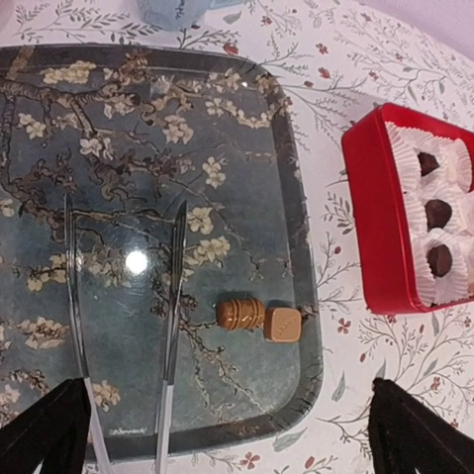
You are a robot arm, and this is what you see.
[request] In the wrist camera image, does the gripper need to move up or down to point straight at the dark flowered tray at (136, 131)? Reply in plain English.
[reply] Camera frame says up.
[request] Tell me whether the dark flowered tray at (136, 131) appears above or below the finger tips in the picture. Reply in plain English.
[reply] In the picture, the dark flowered tray at (136, 131) is above the finger tips.
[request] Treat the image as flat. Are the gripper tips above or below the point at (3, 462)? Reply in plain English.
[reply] The gripper tips appear above the point at (3, 462) in the image.
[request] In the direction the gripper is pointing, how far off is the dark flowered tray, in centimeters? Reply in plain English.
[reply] Around 18.7 centimetres to go.
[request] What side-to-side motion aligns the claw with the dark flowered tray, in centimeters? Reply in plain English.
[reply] 6.9 centimetres left.
